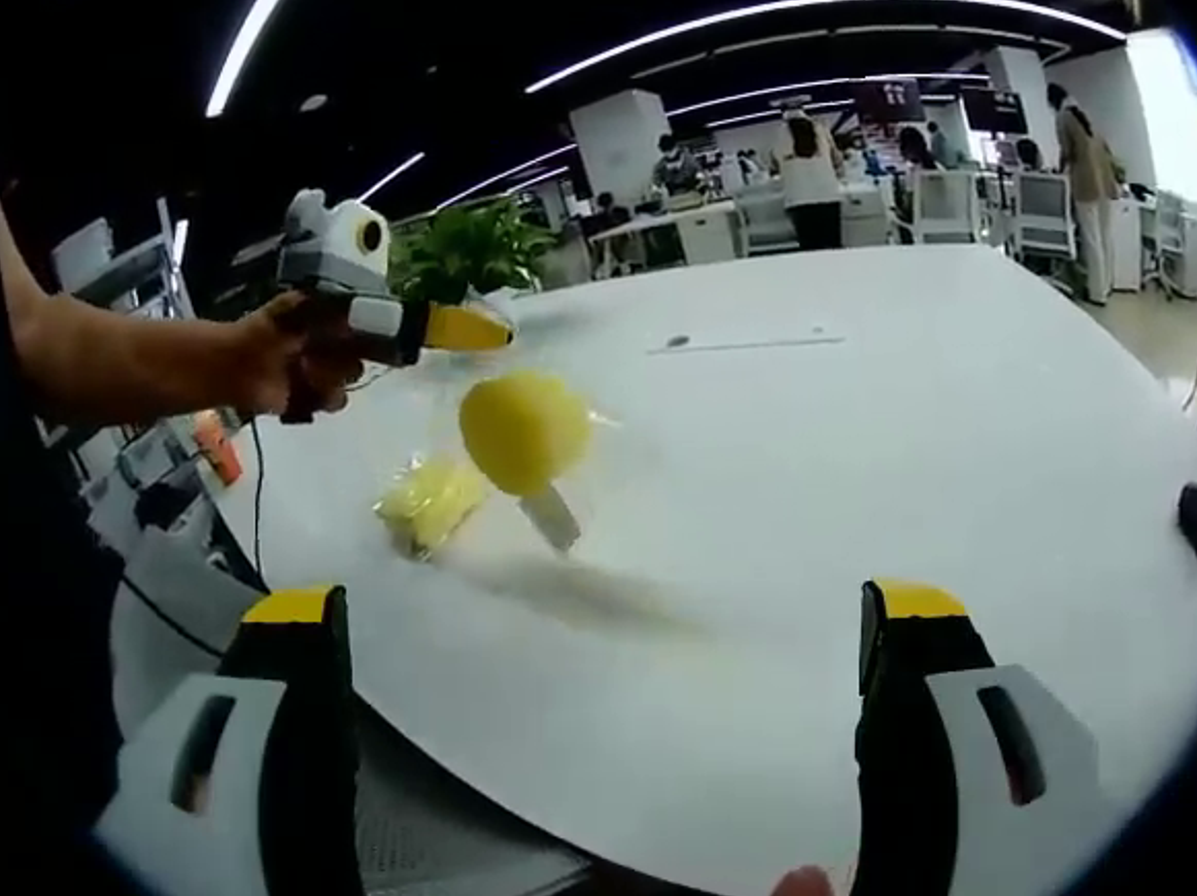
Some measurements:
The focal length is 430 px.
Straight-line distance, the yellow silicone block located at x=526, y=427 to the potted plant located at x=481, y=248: 67.0 cm.
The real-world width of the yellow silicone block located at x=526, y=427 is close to 7.6 cm.
